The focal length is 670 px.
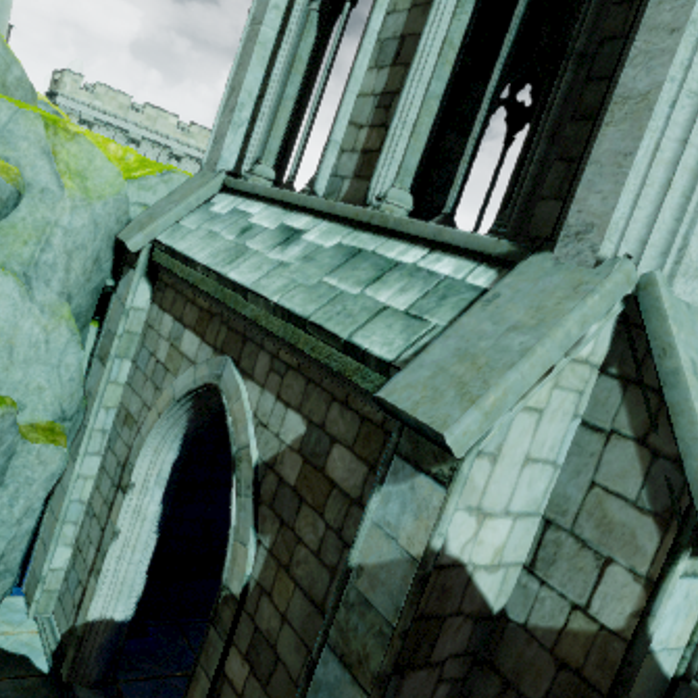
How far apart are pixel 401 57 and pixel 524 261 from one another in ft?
11.8

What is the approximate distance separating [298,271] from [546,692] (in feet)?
14.0

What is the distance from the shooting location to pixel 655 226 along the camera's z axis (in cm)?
463

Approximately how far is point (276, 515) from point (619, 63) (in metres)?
4.83

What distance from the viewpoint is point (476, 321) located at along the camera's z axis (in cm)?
481

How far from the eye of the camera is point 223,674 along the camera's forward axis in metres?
6.57

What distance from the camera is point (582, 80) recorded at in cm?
548

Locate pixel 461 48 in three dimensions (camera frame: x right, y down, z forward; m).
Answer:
(1.19, -3.24, 7.11)

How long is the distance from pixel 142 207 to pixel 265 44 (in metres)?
3.10

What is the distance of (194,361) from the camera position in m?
8.37

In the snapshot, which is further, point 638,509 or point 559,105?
point 559,105

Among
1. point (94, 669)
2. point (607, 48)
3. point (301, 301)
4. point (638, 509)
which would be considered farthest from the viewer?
point (94, 669)

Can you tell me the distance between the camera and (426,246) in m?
6.33

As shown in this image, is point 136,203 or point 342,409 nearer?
point 342,409

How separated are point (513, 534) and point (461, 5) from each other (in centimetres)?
529

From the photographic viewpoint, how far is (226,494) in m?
12.0

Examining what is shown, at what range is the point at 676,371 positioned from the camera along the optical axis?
4414 mm

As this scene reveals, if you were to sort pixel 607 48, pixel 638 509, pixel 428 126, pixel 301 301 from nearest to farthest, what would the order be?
pixel 638 509, pixel 607 48, pixel 301 301, pixel 428 126

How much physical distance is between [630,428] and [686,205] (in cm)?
156

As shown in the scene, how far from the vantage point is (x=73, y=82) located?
138 feet

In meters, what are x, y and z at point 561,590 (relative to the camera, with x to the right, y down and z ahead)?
(1.46, 1.67, 4.82)

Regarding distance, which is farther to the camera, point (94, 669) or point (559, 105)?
point (94, 669)

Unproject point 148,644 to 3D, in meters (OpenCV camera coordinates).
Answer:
(-3.24, 4.72, 10.74)
